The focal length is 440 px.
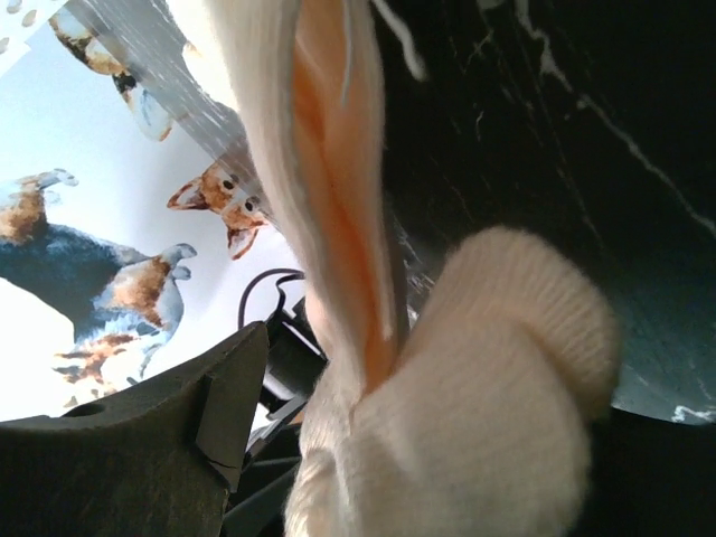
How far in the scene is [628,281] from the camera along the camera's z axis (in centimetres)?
8.0

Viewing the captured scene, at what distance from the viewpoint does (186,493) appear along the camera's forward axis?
7.8 cm

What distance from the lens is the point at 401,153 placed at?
112mm

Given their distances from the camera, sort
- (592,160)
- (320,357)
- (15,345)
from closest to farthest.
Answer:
(592,160) < (320,357) < (15,345)

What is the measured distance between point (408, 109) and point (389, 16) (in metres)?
0.022

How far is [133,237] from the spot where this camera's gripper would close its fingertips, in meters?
0.628

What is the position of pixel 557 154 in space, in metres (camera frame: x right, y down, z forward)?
(0.031, -0.018, 0.067)

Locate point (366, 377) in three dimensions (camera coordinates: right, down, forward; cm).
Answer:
(0.2, 2.4, 10.3)

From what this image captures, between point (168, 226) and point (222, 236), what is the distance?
0.276 ft

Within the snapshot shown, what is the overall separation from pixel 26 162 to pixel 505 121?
28.09 inches

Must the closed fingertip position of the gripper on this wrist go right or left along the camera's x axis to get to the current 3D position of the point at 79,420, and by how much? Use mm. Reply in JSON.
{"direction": "left", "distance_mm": 39}

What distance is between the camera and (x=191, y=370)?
0.096 meters

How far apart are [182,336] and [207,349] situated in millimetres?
50

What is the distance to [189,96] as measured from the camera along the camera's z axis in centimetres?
31.7

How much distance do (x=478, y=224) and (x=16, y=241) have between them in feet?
2.329

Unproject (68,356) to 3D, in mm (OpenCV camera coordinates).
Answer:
(-449, 129, 673)

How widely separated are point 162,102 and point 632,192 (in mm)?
571

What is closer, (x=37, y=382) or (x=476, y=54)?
(x=476, y=54)

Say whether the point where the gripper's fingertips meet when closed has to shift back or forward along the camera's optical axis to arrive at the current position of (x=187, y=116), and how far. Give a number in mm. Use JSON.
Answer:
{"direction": "forward", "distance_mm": 298}

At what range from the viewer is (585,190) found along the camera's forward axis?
0.069 m

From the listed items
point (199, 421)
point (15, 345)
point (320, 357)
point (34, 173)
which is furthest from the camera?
point (15, 345)

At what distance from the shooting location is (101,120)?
2.012 feet

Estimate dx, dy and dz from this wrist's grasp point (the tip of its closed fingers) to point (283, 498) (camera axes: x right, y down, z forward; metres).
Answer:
(-0.028, 0.072, 0.027)

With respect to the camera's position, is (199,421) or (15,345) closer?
(199,421)

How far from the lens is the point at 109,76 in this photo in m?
0.603

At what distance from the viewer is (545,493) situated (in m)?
0.063

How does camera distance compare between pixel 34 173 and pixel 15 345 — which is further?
pixel 15 345
